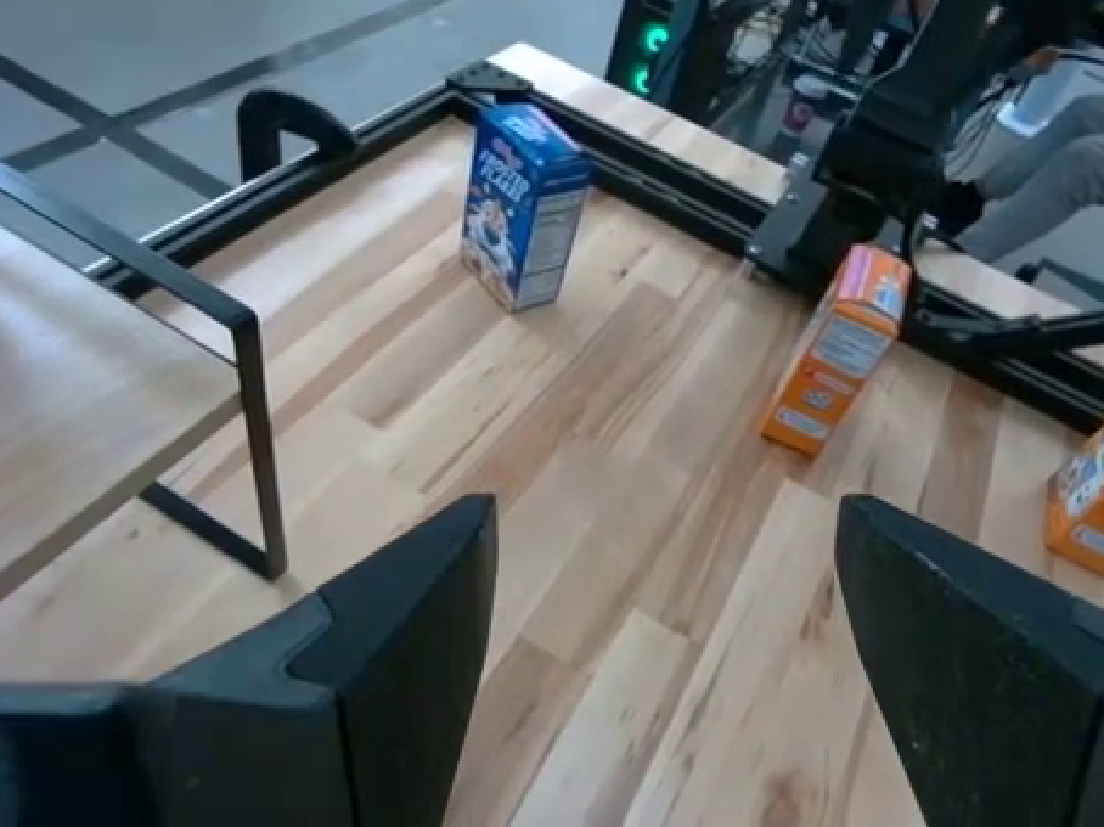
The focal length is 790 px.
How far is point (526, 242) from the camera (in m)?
0.521
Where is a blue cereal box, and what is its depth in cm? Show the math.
Location: (528, 159)
Opposite edges: (510, 310), (539, 110)
Size in pixels = sqrt((539 - 510)^2 + (310 - 110)^2) = 202 px
Real size ≈ 13.7 cm
Distance from the camera = focal length * real size / size in pixels = 790 * 13.7 / 202 = 53.6 cm
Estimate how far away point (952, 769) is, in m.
0.078
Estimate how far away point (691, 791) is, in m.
0.375
